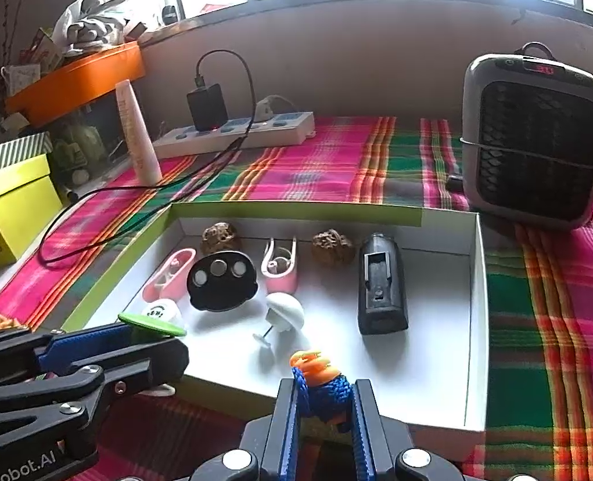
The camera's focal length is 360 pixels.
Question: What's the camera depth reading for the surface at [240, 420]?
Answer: 6.3 inches

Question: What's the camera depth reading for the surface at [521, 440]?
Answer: 4.7 inches

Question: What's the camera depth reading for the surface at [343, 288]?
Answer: 8.7 inches

